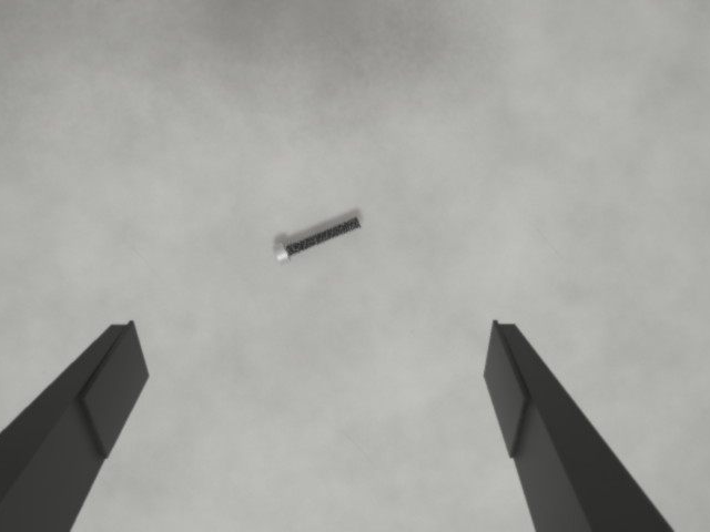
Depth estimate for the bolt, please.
284 mm
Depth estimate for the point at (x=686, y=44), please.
302 mm
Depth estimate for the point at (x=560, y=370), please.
305 mm
